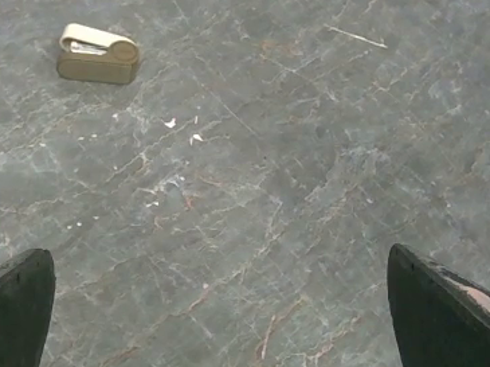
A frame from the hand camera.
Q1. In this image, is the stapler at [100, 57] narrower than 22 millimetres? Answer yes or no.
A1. No.

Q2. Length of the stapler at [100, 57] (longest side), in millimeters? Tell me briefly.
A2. The actual length of the stapler at [100, 57] is close to 65 millimetres.

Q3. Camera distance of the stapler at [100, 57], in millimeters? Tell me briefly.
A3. From the lens, the stapler at [100, 57] is about 467 millimetres away.

